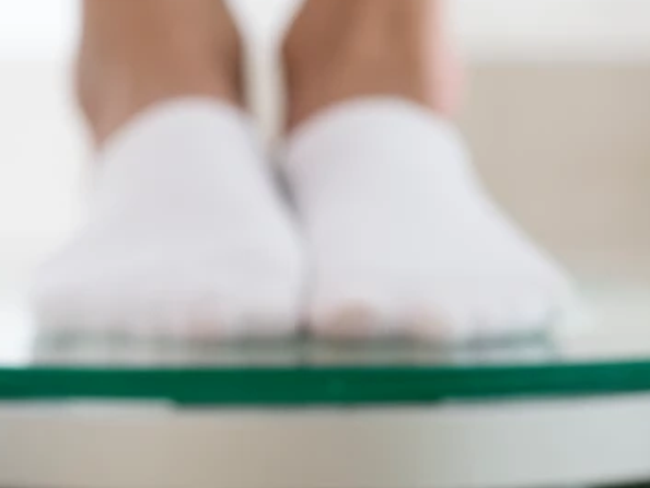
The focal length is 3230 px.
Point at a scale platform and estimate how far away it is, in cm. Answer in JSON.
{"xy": [284, 406], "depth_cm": 93.0}
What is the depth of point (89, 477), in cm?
94.6
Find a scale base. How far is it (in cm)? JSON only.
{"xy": [293, 452], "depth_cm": 93.0}
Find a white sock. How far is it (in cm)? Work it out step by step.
Location: (409, 232)
Opposite edges: (295, 133), (531, 332)
Apparent size = √((531 - 295)² + (332 - 133)²) = 309 px
Real size ≈ 9.6 cm
Depth = focal length × real size / apparent size = 3230 × 9.6 / 309 = 100.3 cm
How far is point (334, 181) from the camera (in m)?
1.028
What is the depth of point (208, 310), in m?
0.981
